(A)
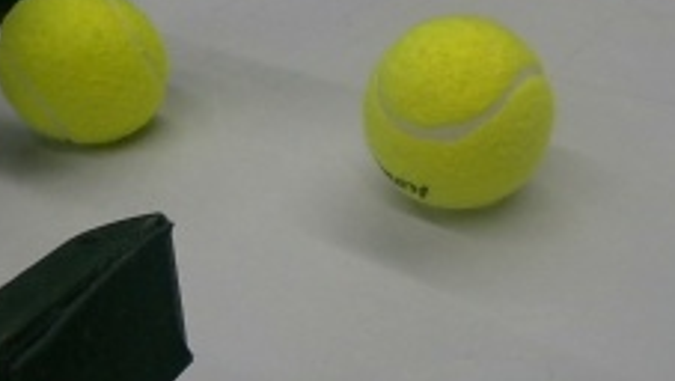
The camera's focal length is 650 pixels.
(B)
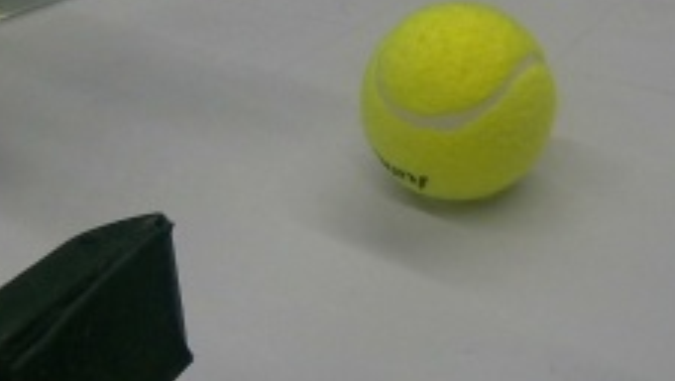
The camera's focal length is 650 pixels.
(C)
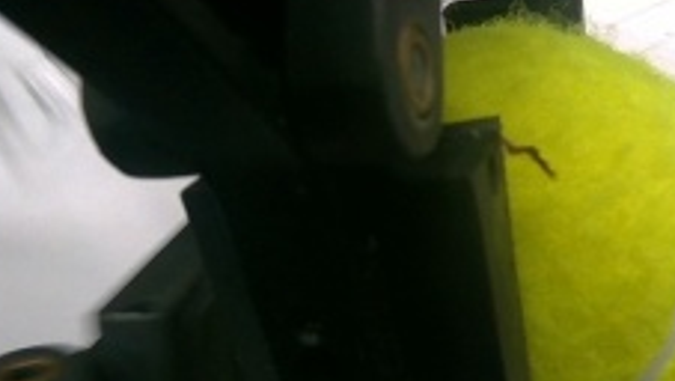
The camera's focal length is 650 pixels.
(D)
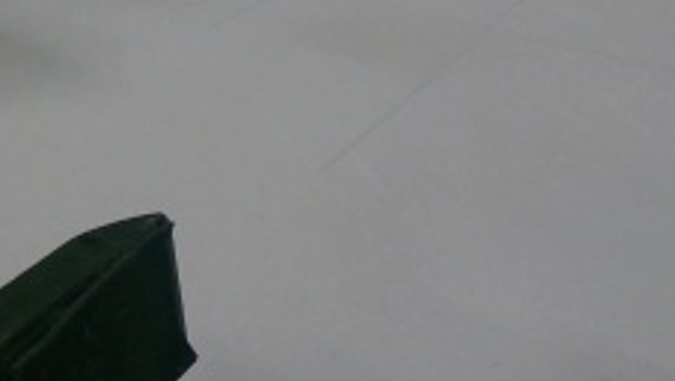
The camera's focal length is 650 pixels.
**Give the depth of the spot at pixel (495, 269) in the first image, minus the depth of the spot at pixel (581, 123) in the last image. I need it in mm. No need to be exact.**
-36

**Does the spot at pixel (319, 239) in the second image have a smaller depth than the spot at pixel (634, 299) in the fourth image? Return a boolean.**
false

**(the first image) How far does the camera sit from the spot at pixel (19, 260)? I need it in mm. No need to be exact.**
243

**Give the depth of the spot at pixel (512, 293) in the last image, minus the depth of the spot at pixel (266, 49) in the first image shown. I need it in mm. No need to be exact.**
-205

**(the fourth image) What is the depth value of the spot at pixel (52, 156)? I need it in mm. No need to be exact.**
250

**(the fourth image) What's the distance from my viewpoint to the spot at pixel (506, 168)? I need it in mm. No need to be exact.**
225

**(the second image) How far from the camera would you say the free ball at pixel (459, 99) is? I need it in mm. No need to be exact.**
190

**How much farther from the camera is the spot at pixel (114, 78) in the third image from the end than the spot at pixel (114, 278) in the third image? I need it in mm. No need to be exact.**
144

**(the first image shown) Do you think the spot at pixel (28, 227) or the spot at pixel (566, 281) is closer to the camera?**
spot at pixel (566, 281)

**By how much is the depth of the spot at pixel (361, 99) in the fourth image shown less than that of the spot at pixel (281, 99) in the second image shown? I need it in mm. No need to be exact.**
44

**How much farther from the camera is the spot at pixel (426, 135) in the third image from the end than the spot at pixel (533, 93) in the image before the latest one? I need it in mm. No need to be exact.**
144

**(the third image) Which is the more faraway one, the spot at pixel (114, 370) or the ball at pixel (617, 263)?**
spot at pixel (114, 370)

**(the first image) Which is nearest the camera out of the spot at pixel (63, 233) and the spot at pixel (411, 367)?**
spot at pixel (411, 367)

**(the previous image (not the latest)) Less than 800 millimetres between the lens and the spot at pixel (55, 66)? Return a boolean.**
true

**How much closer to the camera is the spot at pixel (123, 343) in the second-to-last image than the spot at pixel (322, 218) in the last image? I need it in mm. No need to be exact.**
144

